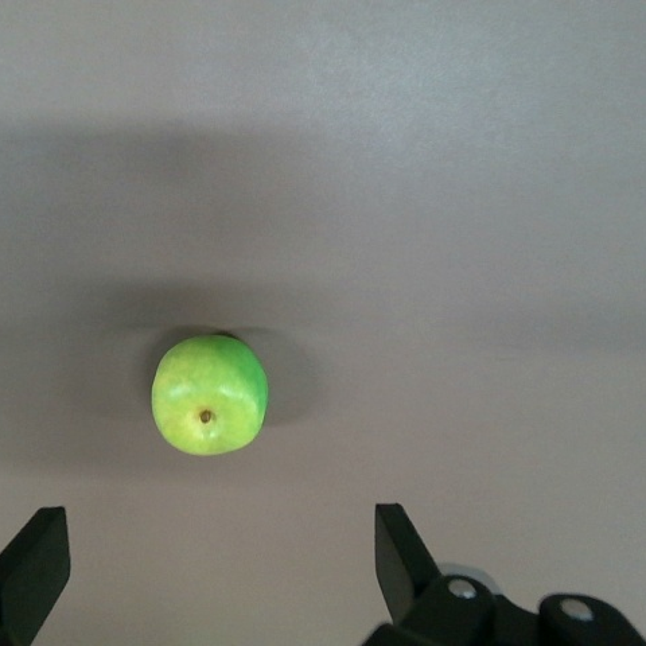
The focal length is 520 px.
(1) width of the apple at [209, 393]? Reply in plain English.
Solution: The width across the apple at [209, 393] works out to 3.0 inches.
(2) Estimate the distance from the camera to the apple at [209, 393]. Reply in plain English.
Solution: Looking through the camera, the apple at [209, 393] is about 12.9 inches away.
